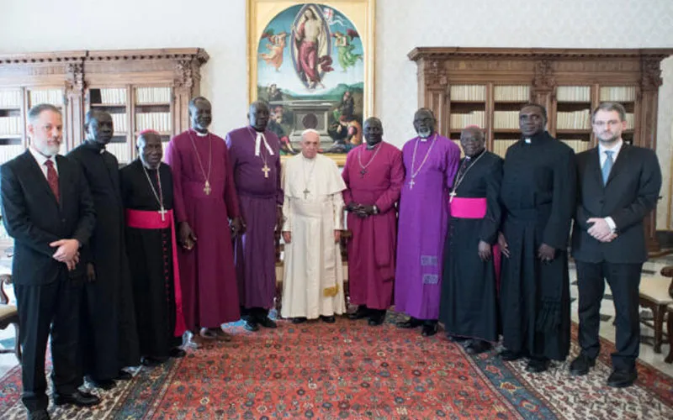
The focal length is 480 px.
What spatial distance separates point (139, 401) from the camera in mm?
2900

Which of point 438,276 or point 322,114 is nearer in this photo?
point 438,276

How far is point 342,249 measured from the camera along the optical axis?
5262mm

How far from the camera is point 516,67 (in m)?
7.32

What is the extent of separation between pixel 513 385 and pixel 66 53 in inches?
293

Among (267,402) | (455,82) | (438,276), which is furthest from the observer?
(455,82)

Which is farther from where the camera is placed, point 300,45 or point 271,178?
point 300,45

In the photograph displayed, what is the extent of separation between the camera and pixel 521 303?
3.41m

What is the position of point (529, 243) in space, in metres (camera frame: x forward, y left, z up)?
(3.36, -1.36, -0.23)

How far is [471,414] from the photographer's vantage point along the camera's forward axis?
2740mm

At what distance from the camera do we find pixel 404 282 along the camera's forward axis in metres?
4.27

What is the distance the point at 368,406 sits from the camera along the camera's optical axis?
111 inches

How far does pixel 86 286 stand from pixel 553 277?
3.09 m

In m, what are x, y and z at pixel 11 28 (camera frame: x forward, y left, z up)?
(7.64, 5.20, 2.92)

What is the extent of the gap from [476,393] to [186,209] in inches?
99.2

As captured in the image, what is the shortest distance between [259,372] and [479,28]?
6.57 m

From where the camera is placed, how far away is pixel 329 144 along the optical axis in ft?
25.2

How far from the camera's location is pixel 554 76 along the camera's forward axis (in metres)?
7.35

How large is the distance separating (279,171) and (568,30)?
5912 mm

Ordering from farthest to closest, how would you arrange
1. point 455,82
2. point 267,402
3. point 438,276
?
point 455,82, point 438,276, point 267,402

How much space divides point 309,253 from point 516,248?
183 cm

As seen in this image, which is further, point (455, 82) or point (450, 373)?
point (455, 82)

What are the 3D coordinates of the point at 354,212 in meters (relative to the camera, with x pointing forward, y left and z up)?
(4.43, -0.17, -0.03)
